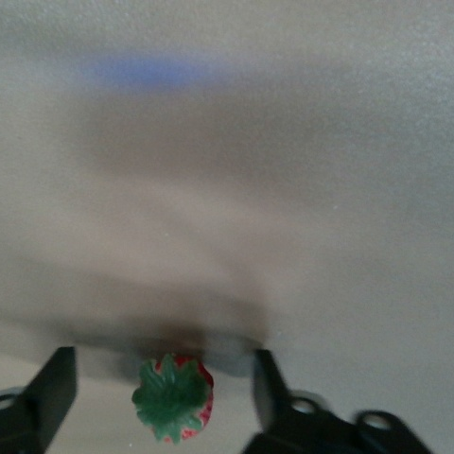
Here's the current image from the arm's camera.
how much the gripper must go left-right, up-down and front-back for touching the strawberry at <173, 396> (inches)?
right by 0.1; down by 0.0; back by 1.0
